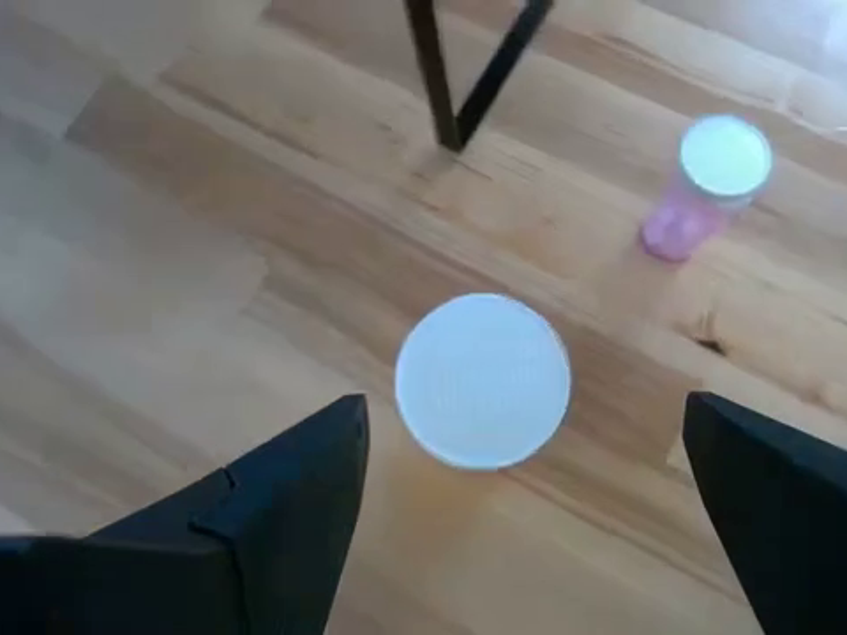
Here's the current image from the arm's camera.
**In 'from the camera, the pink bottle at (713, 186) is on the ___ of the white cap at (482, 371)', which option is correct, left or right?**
right

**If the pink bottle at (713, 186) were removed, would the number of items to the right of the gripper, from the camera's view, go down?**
yes

